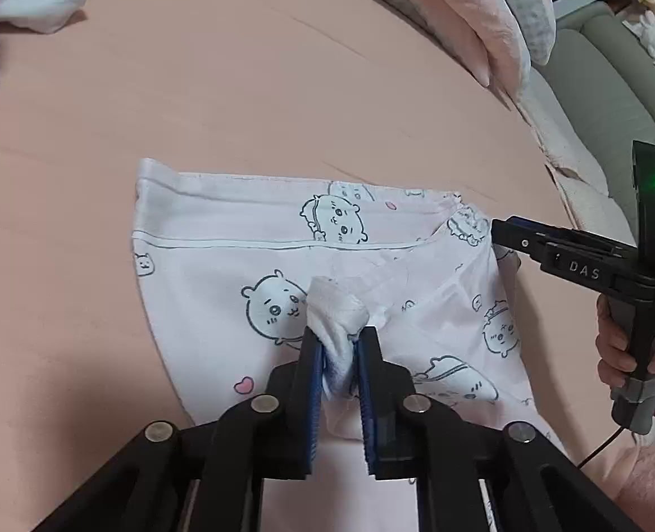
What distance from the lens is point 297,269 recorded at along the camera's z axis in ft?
0.561

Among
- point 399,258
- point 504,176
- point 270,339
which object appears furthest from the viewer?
point 504,176

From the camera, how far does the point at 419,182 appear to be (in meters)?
0.293

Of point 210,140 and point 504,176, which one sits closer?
point 210,140

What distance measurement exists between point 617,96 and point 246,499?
1553mm

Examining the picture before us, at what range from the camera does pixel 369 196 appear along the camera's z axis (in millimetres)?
221

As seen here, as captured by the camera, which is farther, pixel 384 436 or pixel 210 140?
pixel 210 140

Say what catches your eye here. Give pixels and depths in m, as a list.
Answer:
- pale pink garment [253, 267]: 0.159 m
- pink bed sheet [174, 59]: 0.195 m

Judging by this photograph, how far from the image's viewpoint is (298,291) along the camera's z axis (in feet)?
0.542

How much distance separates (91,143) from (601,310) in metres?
0.348

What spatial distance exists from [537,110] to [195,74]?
0.974 metres

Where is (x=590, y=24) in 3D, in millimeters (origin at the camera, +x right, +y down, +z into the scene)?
(1240, -1111, 951)

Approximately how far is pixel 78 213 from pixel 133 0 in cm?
21.1

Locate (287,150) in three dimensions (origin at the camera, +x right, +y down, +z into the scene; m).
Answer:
(-0.027, -0.077, 0.219)

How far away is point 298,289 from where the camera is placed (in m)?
0.166

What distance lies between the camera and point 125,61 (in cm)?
17.2

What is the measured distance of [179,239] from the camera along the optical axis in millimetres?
147

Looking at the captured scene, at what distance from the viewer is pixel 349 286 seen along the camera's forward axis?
18.2cm
